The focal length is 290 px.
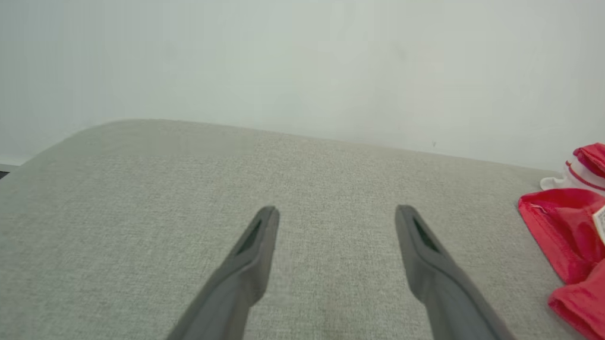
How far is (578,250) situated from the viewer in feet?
0.62

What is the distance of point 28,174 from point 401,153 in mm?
379

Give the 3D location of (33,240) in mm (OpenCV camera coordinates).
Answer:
(-178, 46, 197)

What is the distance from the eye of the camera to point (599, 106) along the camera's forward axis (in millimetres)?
553

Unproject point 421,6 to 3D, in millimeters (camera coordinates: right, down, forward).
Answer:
(207, -285, 502)

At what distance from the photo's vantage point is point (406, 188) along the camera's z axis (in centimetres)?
26.7

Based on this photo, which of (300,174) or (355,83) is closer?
(300,174)

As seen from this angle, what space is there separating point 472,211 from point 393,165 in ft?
0.33

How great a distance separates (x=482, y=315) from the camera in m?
0.06

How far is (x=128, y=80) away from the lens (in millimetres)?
600

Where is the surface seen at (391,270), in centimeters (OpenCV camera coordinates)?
(5.8, 6.6, 18.1)

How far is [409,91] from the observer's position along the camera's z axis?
0.57 m

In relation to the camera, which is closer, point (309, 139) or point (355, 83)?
point (309, 139)

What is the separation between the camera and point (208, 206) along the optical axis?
0.749 ft

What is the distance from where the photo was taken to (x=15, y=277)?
17.1 cm

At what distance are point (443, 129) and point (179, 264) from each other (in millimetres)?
581

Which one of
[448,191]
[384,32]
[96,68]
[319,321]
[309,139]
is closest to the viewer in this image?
[319,321]

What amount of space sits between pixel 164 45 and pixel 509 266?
62.2 cm

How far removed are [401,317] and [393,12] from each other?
0.52m

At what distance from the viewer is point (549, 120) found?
574mm

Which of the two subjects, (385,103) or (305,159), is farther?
(385,103)

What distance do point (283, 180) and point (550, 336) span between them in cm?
21.9

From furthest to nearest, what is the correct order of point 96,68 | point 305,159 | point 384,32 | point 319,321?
1. point 96,68
2. point 384,32
3. point 305,159
4. point 319,321
